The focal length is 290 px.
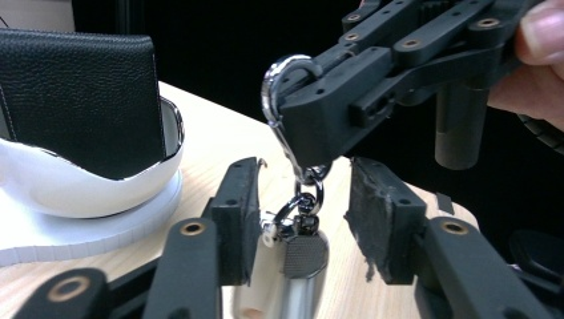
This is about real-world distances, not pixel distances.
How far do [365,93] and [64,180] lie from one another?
0.18 m

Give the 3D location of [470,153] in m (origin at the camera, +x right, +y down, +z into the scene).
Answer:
(0.121, -0.004, 0.185)

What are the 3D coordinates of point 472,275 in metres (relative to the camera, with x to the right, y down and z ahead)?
(0.036, 0.022, 0.055)

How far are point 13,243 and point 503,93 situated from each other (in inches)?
12.73

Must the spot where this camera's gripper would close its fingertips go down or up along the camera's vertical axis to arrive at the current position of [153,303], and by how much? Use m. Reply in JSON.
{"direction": "down", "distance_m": 0.016}

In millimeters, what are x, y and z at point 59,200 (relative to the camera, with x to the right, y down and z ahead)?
(-141, 26, 182)

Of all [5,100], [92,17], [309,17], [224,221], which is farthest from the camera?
[92,17]

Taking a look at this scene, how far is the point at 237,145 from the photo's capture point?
0.41m

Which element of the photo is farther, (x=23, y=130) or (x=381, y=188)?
(x=23, y=130)

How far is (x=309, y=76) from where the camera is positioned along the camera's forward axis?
4.41 inches

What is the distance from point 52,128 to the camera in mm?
187

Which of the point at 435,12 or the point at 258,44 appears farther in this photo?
the point at 258,44

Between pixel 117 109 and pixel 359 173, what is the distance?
19.2 centimetres

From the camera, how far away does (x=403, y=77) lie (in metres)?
0.11

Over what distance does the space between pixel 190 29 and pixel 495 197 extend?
1.16 m

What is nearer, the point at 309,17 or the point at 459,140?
the point at 459,140

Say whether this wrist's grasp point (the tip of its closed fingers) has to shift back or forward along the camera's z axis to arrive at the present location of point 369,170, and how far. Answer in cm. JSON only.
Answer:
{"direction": "back", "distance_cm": 1.8}

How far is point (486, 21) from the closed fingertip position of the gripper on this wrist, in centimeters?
10.1

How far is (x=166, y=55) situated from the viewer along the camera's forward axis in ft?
3.90

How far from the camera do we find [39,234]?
7.81 inches

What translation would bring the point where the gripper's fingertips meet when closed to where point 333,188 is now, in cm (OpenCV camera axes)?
(5.7, 3.0, 26.3)

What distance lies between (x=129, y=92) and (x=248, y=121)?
28.0 cm

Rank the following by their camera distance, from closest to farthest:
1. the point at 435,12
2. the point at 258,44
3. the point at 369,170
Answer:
the point at 369,170
the point at 435,12
the point at 258,44

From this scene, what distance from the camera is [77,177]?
0.565 feet

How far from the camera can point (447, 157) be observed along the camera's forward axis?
0.626ft

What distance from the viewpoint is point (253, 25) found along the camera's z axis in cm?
95.9

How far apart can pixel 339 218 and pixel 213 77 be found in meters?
0.95
